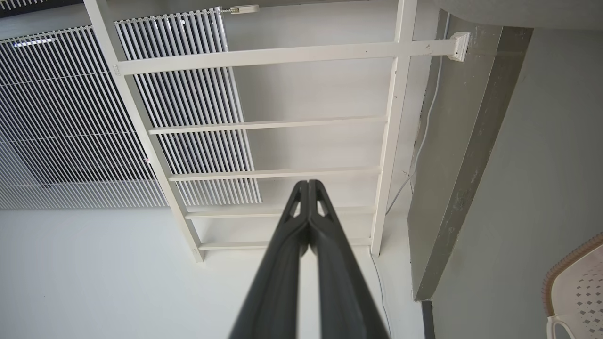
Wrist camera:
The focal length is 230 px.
**How far back from the lens is point [293, 80]? Roughly is fine. Say it as you would aloud.**
Ninety-two centimetres

**distance point [44, 204] and point [65, 217]
Roughly is fine. Say it as you would aloud.**
Fifteen centimetres

**What distance is point [514, 149] from the camera at? Roughly is fine. Say it as you would aloud.**
Fifty-five centimetres

**Point [456, 53] is how far from the camera? Roughly is fine. Say it as you would aloud.**
Sixty-two centimetres

**Determine whether point [44, 204] or point [143, 314] is closer to the camera.**
Point [143, 314]

**Could you estimate how far point [91, 226] is from the camera? Roughly is fine. Say it as you would aloud.**
One hundred twenty-one centimetres

**Let me know the depth of point [65, 217]. Roughly is fine. Say it as you would aloud.**
One hundred twenty-three centimetres

